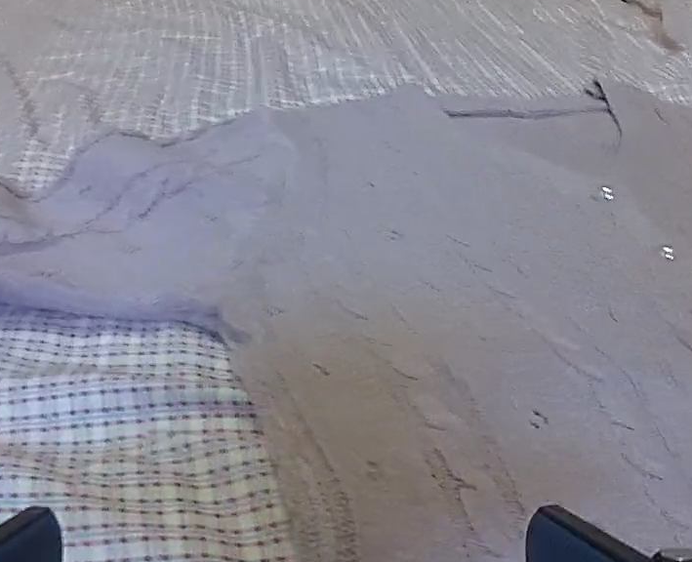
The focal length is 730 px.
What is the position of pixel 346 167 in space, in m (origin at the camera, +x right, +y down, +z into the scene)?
(0.001, -0.071, 0.455)

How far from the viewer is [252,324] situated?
31.9 centimetres

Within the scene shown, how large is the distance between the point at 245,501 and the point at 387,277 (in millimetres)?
148

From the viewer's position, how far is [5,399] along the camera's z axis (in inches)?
10.90

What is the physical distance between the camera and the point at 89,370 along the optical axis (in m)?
0.296

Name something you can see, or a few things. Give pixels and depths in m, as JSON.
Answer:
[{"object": "small lilac knitted cardigan", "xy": [525, 321], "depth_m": 0.331}]

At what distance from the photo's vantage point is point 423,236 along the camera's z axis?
39.3 cm

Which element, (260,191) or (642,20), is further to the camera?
(642,20)

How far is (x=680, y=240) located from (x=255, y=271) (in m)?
0.248

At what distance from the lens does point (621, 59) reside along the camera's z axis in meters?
0.665

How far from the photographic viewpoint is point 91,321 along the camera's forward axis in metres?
0.330

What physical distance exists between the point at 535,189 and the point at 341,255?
5.70 inches

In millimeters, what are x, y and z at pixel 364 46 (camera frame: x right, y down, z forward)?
(19, -215, 646)

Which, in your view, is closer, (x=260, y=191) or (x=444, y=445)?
(x=444, y=445)

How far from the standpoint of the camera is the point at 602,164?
47.9cm

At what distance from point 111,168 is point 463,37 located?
412mm

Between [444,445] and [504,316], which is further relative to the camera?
[504,316]

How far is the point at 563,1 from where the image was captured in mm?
837
